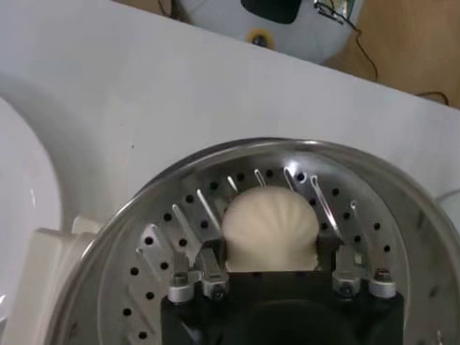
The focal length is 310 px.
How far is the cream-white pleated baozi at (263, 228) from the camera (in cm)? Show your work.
Physical span: about 7.4 cm
Opposite edges: (221, 229), (318, 227)
Span in pixels = sqrt((318 - 221)^2 + (229 - 227)^2) = 97 px
Distance from the camera = focal length * physical span / span in pixels = 310 * 7.4 / 97 = 23.6 cm
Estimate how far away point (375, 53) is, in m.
1.216
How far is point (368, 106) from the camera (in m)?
0.432
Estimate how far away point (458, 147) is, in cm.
46.5
